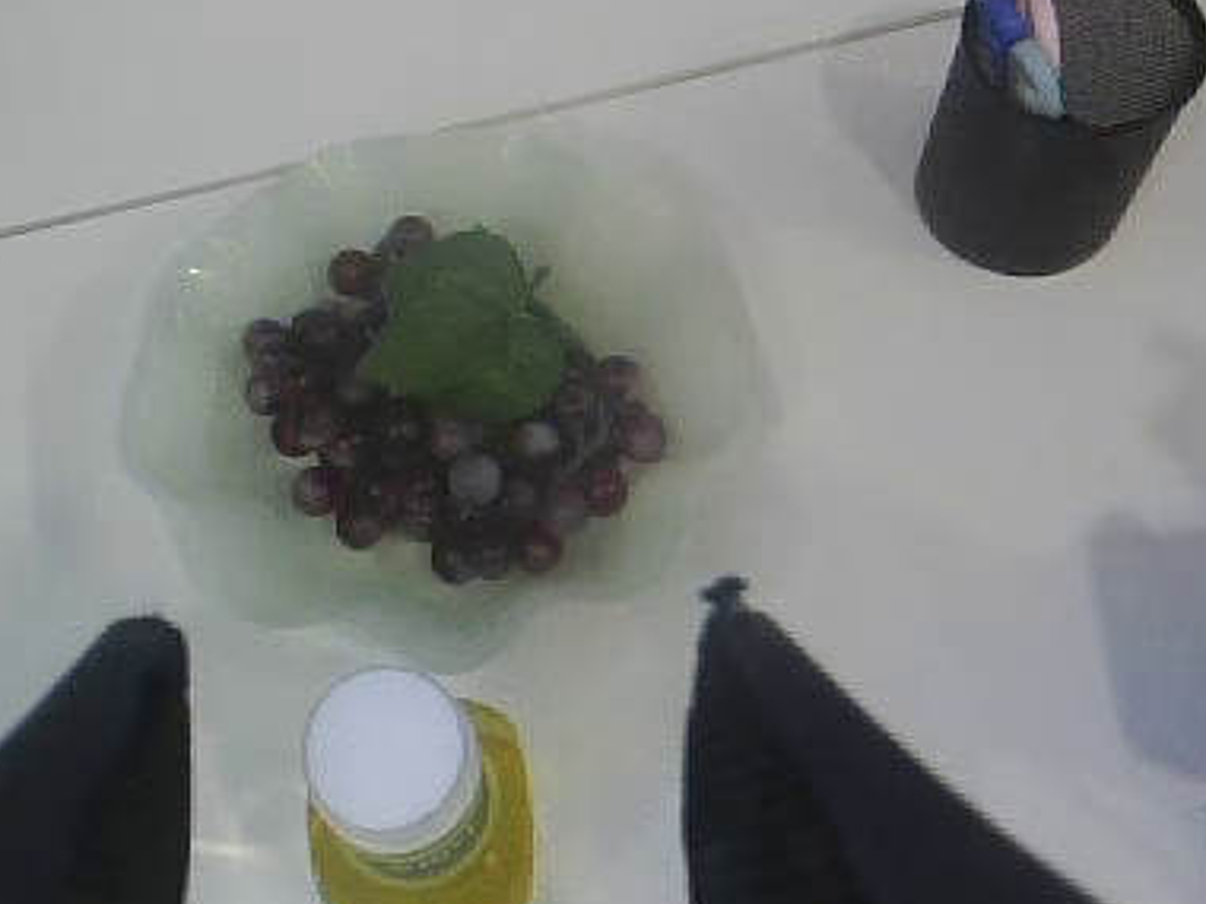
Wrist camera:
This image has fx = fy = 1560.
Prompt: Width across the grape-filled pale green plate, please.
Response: About 232 millimetres.

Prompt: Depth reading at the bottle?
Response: About 363 millimetres.

